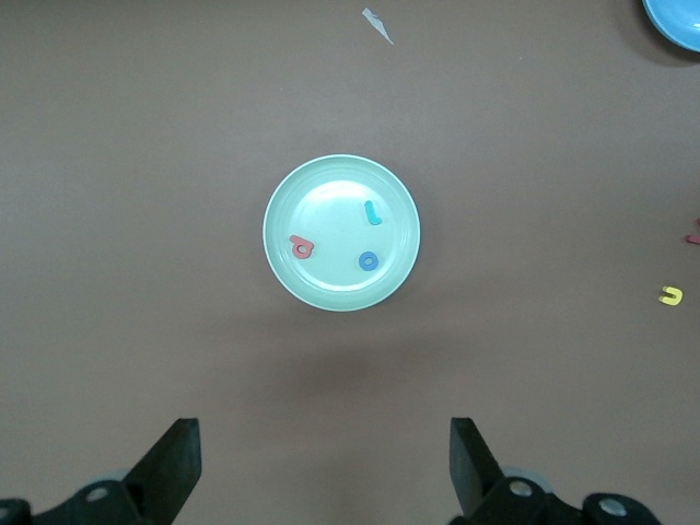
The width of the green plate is 20 cm.
